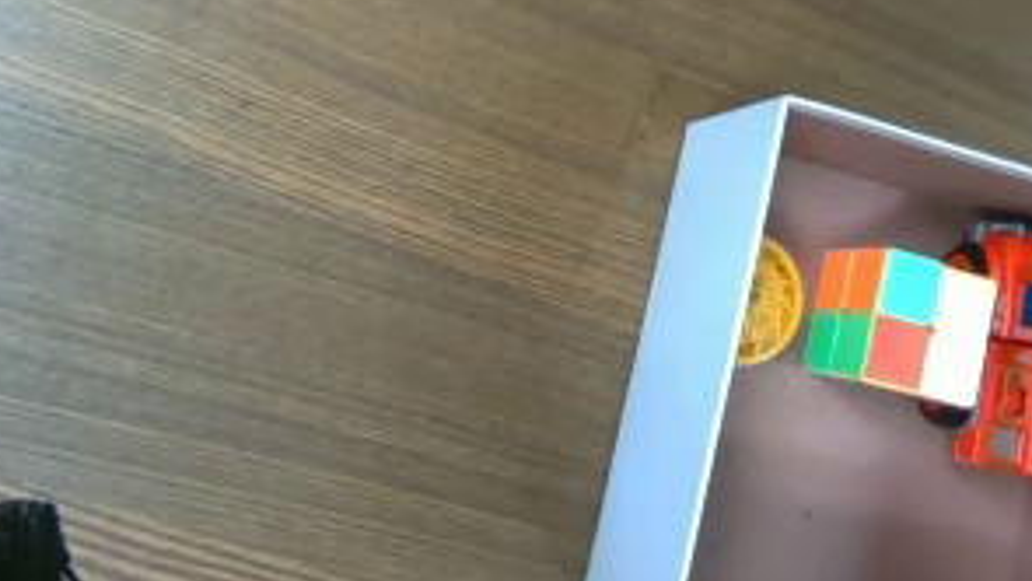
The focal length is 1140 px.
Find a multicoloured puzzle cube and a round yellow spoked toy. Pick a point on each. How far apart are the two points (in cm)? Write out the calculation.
Multicoloured puzzle cube: pixel (907, 309), depth: about 41.9 cm
Round yellow spoked toy: pixel (781, 295), depth: about 44.9 cm
Offset across the image: about 4.2 cm
Depth offset = 44.9 - 41.9 = 3.0 cm
Total distance = sqrt(offset across the image^2 + depth offset^2) = sqrt(4.2^2 + 3.0^2) = 5.2 cm
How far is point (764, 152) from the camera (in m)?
0.377
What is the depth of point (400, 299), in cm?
41.8
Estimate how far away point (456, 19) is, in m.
0.433
